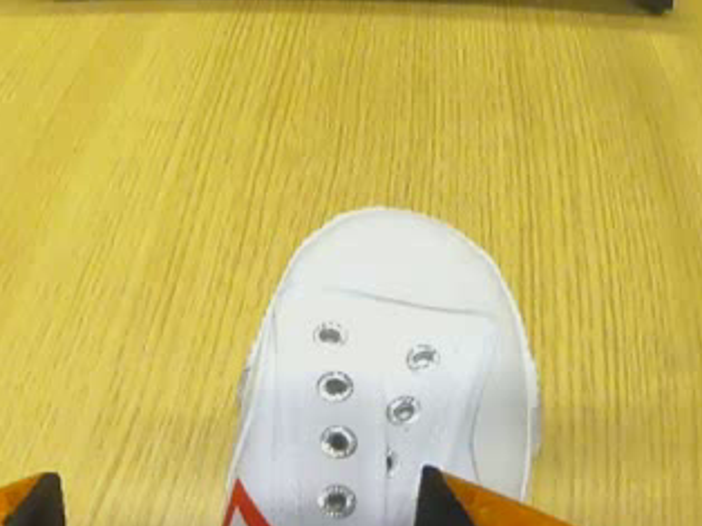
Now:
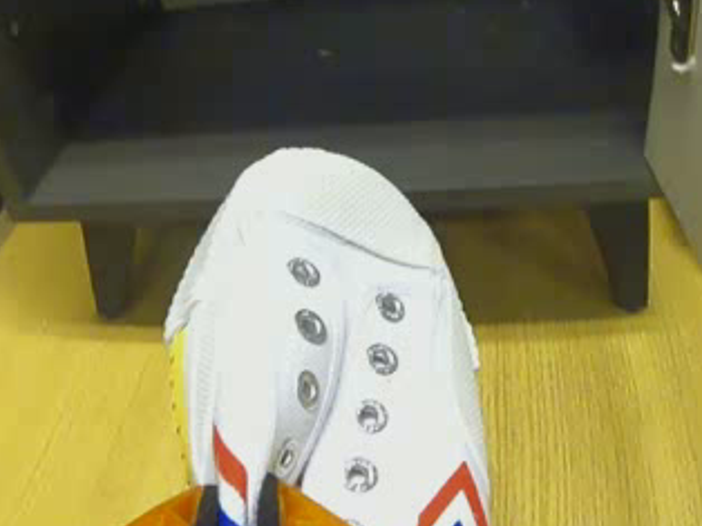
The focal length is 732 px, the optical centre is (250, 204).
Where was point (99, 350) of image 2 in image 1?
[52, 24]
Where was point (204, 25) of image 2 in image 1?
out of view
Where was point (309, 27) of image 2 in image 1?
out of view
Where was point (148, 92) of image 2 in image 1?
out of view
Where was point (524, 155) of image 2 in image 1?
out of view
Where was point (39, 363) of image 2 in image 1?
out of view
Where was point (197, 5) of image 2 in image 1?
out of view
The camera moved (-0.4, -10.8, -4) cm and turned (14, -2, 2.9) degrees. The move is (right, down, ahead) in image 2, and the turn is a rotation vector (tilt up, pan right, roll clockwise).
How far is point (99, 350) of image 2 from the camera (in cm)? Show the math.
Match in image 1: (52, 24)
Lens distortion: too large to triangulate
Depth ≈ 41.2 cm
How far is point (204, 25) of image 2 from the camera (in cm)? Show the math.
Match in image 1: out of view, so can't triangulate
Depth ≈ 53.3 cm
